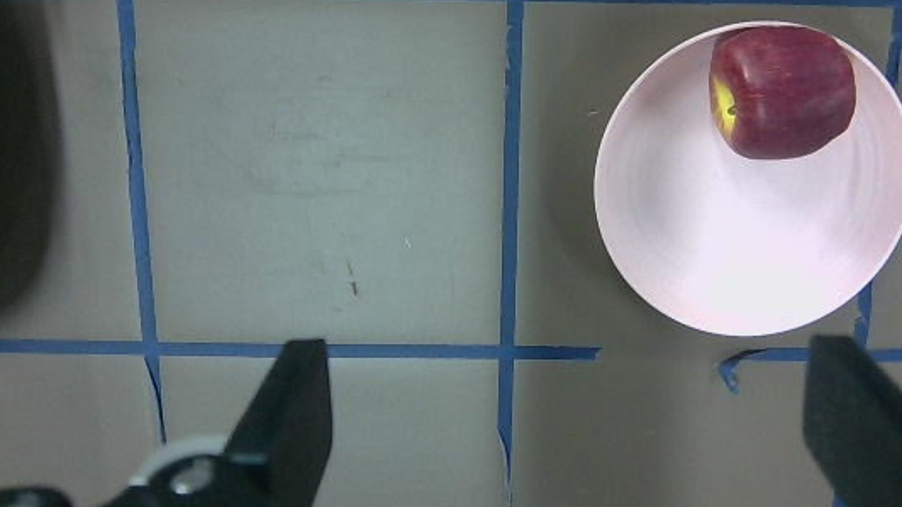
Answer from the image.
Query: Compute the distance from the fingertips to the apple. In centimetres, please.
Result: 30 centimeters
